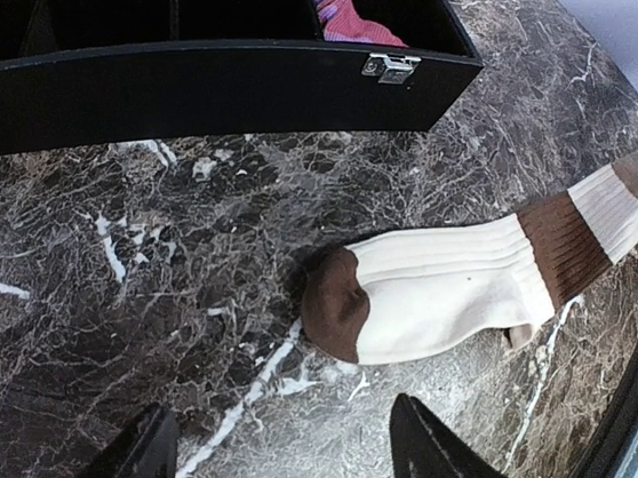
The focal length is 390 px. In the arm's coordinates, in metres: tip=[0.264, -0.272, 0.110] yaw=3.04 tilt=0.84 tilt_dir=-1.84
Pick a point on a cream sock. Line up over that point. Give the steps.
Cream sock: at (397, 296)
Going straight down, the gripper lands at: (244, 397)
Error right in the picture ≈ 0.082 m
Error up in the picture ≈ 0.052 m
Picture right, in the arm's axes = (cos(yaw), sin(yaw)) = (cos(3.04), sin(3.04)) = (-0.995, 0.101)
Picture up, in the arm's axes = (-sin(yaw), cos(yaw)) = (-0.101, -0.995)
Move = error right × picture right + error up × picture up = 0.082 × (-0.995, 0.101) + 0.052 × (-0.101, -0.995) = (-0.087, -0.043) m
New position = tip + move = (0.264, -0.272) + (-0.087, -0.043) = (0.177, -0.315) m
Length of the move = √((-0.087)² + (-0.043)²) = 0.097 m
Lined up before moving (within 0.02 m)? 0.097 ≥ 0.02, so no
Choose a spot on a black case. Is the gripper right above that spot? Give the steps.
Black case: at (72, 40)
Going straight down, the gripper lands at: (244, 397)
Error right in the picture ≈ -0.124 m
Error up in the picture ≈ 0.208 m
Picture right, in the arm's axes = (cos(yaw), sin(yaw)) = (cos(3.04), sin(3.04)) = (-0.995, 0.101)
Picture up, in the arm's axes = (-sin(yaw), cos(yaw)) = (-0.101, -0.995)
Move = error right × picture right + error up × picture up = -0.124 × (-0.995, 0.101) + 0.208 × (-0.101, -0.995) = (0.102, -0.219) m
New position = tip + move = (0.264, -0.272) + (0.102, -0.219) = (0.366, -0.491) m
Length of the move = √(0.102² + (-0.219)²) = 0.242 m
Lined up (within 0.02 m)? 0.242 ≥ 0.02, so no
